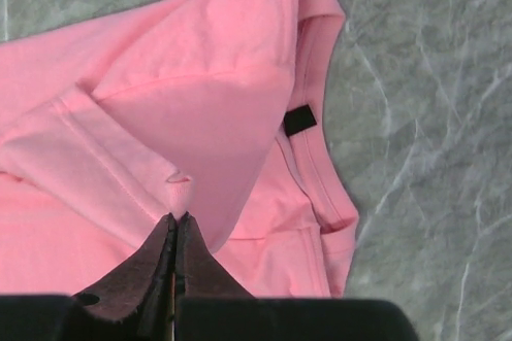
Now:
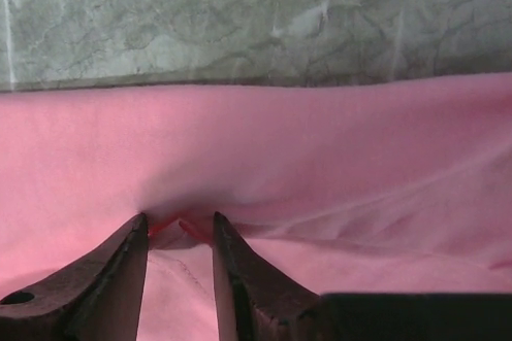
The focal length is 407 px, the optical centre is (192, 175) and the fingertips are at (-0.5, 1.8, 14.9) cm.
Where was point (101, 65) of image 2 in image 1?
[49, 20]
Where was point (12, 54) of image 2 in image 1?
[7, 21]
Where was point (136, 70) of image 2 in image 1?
[65, 20]
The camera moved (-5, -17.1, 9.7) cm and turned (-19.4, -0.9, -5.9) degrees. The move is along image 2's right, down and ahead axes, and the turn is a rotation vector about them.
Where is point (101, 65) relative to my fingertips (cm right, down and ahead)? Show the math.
In image 1: (49, 20)
Lens distortion: small
Corrected for the turn = (49, 20) rotated by (19.4, 0.9, 5.9) degrees = (53, -186)
Shift in y = -186 - 65 = -251 px
Pixels from centre = -186 - 175 = -361 px
Depth = (focal length * move down - pixels from centre * move ahead) / shift = (407 * (-17.1) - (-361) * 9.7) / (-251) = (-6959.7 - (-3501.7)) / (-251) = -3458 / (-251) = 13.8 cm
Right of the camera = (x - centre x) * depth / focal length = (101 - 192) * 13.8 / 407 = -3.1 cm
Down from the camera = (y - centre y) * depth / focal length = (65 - 175) * 13.8 / 407 = -3.7 cm
Offset = (right, down, depth) - fingertips = (-3.1, -3.7, 13.8) - (-0.5, 1.8, 14.9) = (-2.6, -5.5, -1.1) cm
Between the fingers? no
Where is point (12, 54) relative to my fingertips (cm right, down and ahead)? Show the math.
In image 1: (7, 21)
Lens distortion: small
Corrected for the turn = (7, 21) rotated by (19.4, 0.9, 5.9) degrees = (1, -190)
Shift in y = -190 - 54 = -244 px
Pixels from centre = -190 - 175 = -365 px
Depth = (focal length * move down - pixels from centre * move ahead) / shift = (407 * (-17.1) - (-365) * 9.7) / (-244) = (-6959.7 - (-3540.5)) / (-244) = -3419.2 / (-244) = 14.0 cm
Right of the camera = (x - centre x) * depth / focal length = (12 - 192) * 14.0 / 407 = -6.2 cm
Down from the camera = (y - centre y) * depth / focal length = (54 - 175) * 14.0 / 407 = -4.2 cm
Offset = (right, down, depth) - fingertips = (-6.2, -4.2, 14.0) - (-0.5, 1.8, 14.9) = (-5.7, -6.0, -0.9) cm
Between the fingers? no
